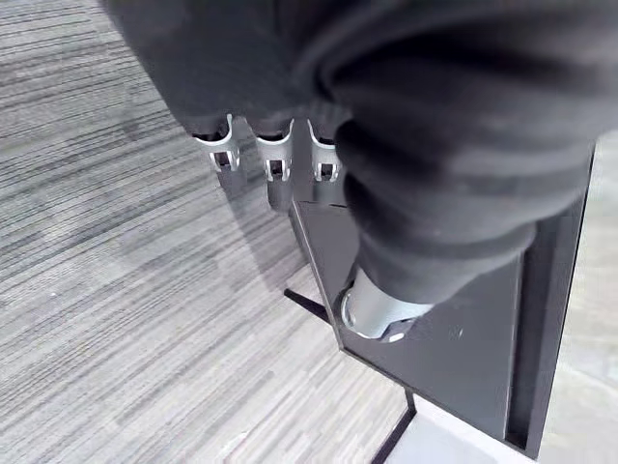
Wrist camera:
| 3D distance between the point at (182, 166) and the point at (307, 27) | 62.2 centimeters |
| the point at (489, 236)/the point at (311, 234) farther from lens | the point at (311, 234) |
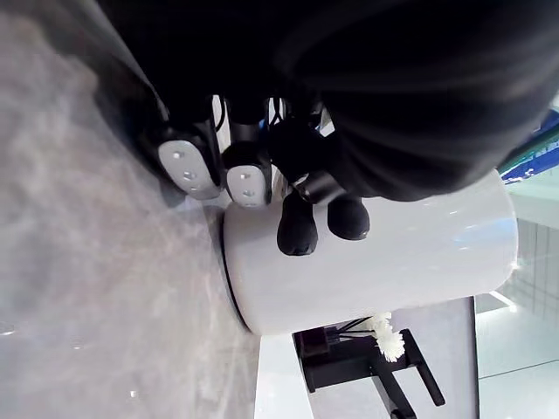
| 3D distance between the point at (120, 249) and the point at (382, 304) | 11.9 centimeters |
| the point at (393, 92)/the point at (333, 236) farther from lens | the point at (333, 236) |
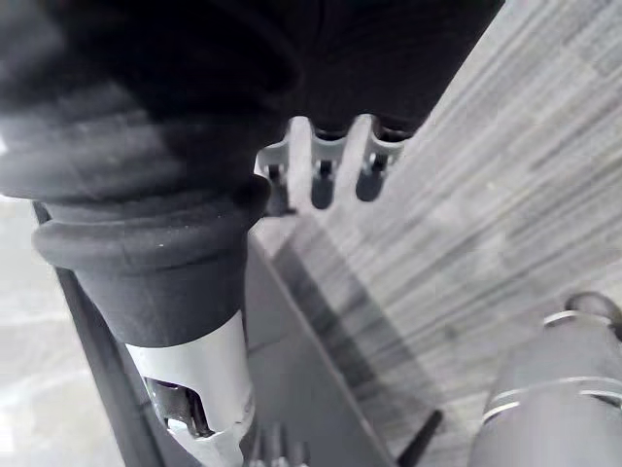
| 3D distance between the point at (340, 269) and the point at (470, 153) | 41.2 centimeters |
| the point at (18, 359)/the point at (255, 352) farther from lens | the point at (255, 352) |
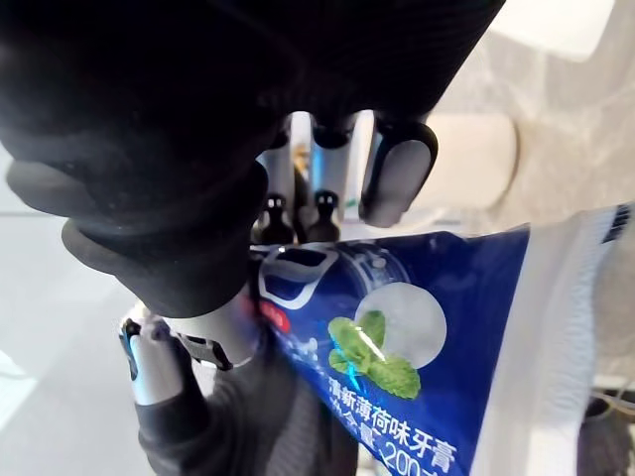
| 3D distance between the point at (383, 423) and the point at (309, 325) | 3.2 centimeters |
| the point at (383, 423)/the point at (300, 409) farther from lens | the point at (300, 409) |
